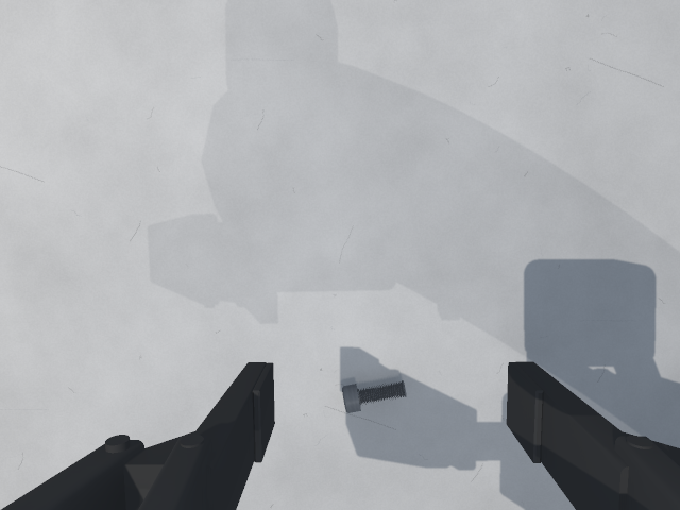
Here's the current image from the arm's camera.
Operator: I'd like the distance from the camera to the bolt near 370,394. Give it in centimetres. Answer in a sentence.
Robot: It's about 22 centimetres away.
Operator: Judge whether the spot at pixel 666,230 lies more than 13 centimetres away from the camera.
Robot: yes
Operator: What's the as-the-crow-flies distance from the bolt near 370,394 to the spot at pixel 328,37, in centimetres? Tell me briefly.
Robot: Best guess: 16 centimetres.
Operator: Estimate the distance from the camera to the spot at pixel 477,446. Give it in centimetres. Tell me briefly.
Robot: Somewhere near 23 centimetres.
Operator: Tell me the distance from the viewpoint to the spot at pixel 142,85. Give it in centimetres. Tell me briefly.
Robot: Looks like 21 centimetres.
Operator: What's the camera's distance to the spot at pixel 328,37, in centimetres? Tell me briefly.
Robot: 21 centimetres.
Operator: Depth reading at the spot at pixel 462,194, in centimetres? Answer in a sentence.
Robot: The spot at pixel 462,194 sits about 22 centimetres away.
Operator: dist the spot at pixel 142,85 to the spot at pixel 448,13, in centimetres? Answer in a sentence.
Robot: It comes to 14 centimetres.
